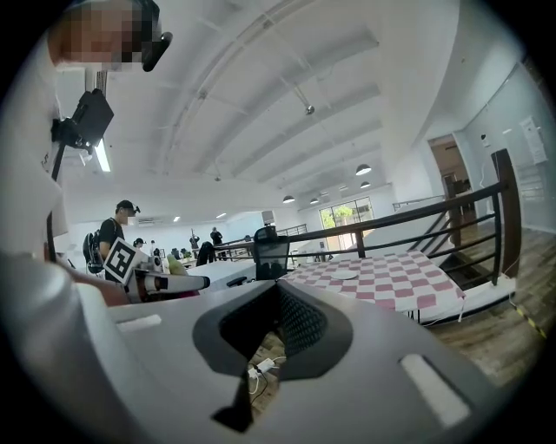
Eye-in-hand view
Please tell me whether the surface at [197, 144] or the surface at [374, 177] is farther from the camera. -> The farther one is the surface at [374, 177].
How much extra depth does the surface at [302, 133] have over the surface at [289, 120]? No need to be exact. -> 52 centimeters behind.
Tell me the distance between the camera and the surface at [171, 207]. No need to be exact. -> It's 390 centimeters away.
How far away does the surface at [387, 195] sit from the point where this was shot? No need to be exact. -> The surface at [387, 195] sits about 479 centimeters away.
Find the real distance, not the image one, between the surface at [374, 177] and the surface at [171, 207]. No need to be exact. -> Close to 842 centimeters.
